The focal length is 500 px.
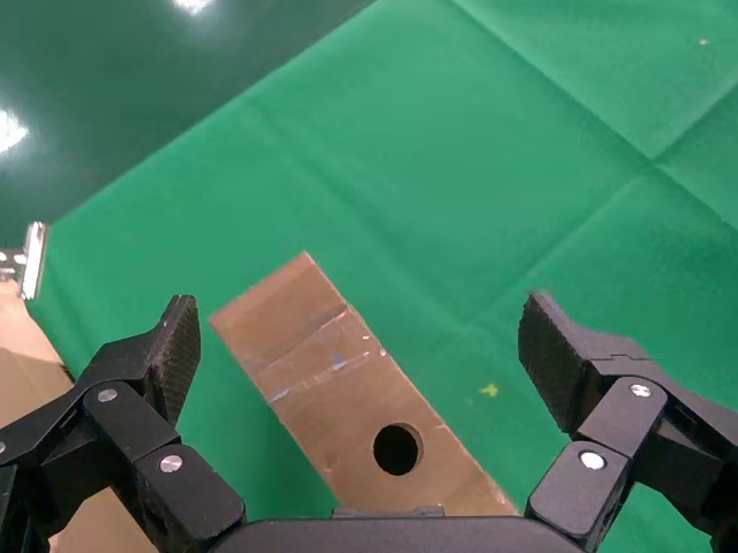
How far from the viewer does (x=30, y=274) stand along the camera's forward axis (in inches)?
16.55

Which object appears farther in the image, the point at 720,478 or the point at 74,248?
the point at 74,248

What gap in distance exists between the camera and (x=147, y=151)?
46.1 centimetres

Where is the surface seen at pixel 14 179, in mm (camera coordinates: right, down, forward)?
(-329, -91, 437)

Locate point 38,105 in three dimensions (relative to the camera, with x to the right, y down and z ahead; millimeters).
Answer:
(-319, -166, 457)

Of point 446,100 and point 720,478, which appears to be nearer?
point 720,478

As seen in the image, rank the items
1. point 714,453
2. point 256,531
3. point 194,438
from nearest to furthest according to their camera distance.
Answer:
point 256,531
point 714,453
point 194,438

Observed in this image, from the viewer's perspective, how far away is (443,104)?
20.28 inches

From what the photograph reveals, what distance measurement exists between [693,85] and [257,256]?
1.610ft

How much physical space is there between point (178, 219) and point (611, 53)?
0.481 m

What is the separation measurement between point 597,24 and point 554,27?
0.049 meters

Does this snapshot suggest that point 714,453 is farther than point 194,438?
No

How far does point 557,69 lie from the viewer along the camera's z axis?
1.777 feet

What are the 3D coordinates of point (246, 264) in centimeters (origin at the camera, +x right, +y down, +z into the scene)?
(-11.2, -1.1, 44.7)

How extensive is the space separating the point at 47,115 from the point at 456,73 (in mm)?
406

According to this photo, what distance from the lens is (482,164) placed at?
1.652 ft

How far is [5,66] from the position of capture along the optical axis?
1.517 feet

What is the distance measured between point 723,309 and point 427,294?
282mm

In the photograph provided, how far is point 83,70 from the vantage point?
472 millimetres

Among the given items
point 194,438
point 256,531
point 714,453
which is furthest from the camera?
point 194,438

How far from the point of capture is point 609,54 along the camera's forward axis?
0.554m

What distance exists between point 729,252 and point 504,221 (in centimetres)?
22.2

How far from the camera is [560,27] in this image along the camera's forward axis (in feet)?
1.822
